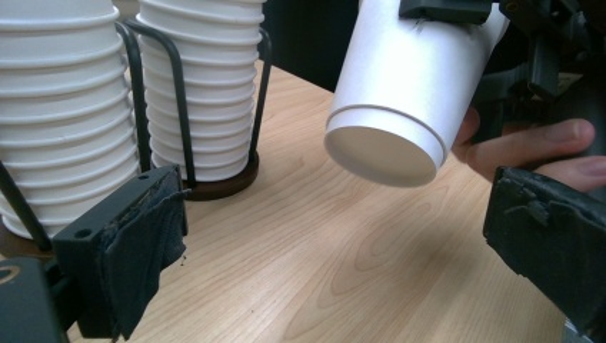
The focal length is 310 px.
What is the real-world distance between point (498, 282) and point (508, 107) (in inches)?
5.57

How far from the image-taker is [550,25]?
0.132m

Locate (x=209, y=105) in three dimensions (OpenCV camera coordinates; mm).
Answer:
(-67, -48, 224)

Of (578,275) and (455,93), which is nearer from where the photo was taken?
(578,275)

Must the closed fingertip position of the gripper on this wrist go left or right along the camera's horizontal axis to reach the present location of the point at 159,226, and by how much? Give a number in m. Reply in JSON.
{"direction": "left", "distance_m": 0.046}

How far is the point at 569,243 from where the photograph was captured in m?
0.066

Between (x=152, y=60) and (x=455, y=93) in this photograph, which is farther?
(x=152, y=60)

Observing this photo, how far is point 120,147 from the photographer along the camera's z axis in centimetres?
18.9

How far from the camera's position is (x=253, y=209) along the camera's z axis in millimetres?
263

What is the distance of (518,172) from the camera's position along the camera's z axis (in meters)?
0.082

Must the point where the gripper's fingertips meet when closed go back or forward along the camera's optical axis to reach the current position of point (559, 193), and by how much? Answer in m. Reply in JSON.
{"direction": "back", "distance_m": 0.042}

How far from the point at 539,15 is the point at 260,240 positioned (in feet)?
0.678

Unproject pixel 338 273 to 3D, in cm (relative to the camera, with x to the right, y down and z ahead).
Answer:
(2.6, 7.4, 22.1)

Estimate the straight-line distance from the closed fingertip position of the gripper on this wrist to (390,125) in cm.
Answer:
4.6

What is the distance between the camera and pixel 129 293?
0.067 m

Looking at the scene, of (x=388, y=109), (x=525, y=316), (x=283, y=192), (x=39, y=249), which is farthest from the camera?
(x=283, y=192)

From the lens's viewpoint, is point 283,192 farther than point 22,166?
Yes

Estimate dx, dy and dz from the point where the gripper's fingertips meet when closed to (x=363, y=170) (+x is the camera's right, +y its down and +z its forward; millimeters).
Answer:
(24, -7, 60)

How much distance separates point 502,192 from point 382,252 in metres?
0.174

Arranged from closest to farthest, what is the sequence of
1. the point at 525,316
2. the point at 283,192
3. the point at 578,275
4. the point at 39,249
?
the point at 578,275 → the point at 39,249 → the point at 525,316 → the point at 283,192

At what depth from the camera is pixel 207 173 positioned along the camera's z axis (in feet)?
0.849

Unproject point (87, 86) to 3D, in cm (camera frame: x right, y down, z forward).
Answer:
(-10.7, -4.2, 15.4)

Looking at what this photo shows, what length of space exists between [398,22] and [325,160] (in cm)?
20.9

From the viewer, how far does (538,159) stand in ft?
0.526

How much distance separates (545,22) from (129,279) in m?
0.179

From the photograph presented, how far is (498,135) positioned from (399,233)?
11.7 cm

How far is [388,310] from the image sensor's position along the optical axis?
0.666 ft
